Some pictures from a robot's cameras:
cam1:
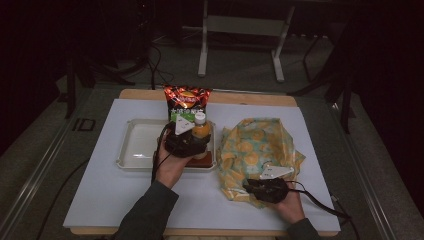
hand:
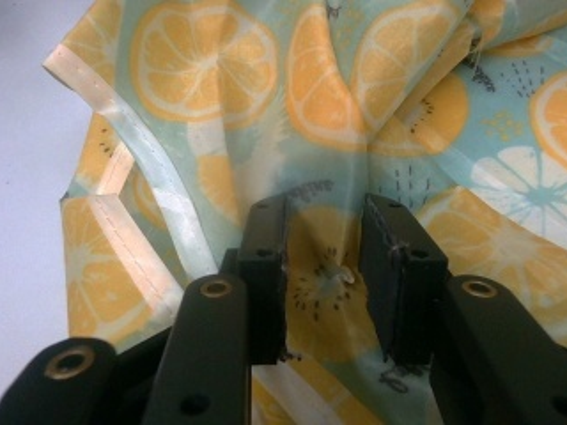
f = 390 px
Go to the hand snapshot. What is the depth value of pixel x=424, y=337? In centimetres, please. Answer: Approximately 7.4 cm.
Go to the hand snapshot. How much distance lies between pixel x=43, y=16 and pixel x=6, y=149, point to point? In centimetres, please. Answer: Approximately 8.5 cm.
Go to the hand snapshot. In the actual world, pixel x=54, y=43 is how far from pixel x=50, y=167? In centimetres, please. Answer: Approximately 7.5 cm.
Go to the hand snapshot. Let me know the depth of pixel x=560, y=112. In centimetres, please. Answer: Approximately 13.1 cm.
